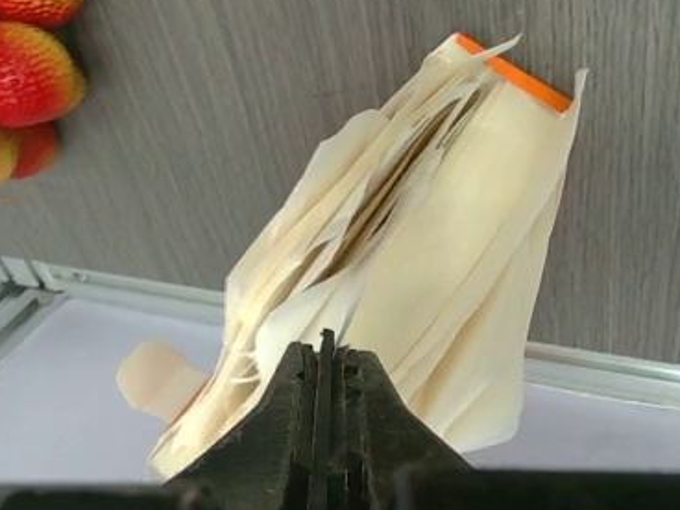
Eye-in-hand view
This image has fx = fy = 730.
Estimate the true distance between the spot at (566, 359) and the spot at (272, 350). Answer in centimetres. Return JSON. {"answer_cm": 16.9}
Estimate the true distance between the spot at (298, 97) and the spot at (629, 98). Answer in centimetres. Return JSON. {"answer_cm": 11.9}
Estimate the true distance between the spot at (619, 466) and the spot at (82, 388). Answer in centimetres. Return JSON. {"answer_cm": 31.2}
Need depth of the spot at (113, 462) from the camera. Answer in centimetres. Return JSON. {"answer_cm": 39.7}
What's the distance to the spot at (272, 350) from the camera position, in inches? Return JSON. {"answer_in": 7.6}
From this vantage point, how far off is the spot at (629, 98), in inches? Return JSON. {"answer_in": 8.9}
